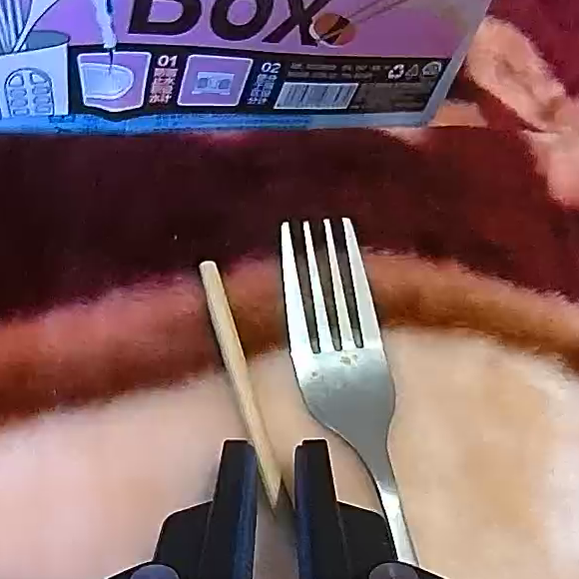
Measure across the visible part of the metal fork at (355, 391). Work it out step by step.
True size ≈ 2.2 cm
Endpoints: (304, 404), (393, 382)
Apparent size = √((393 − 304)² + (404 − 382)²) = 92 px
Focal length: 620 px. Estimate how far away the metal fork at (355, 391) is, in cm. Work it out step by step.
Distance = focal length × true size ÷ apparent size = 620 × 2.2 ÷ 92 = 14.8 cm
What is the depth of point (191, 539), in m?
0.09
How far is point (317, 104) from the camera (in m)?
0.18
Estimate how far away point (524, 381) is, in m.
0.16
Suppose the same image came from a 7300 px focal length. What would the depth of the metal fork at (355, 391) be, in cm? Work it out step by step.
Distance = focal length × true size ÷ apparent size = 7300 × 2.2 ÷ 92 = 174.6 cm
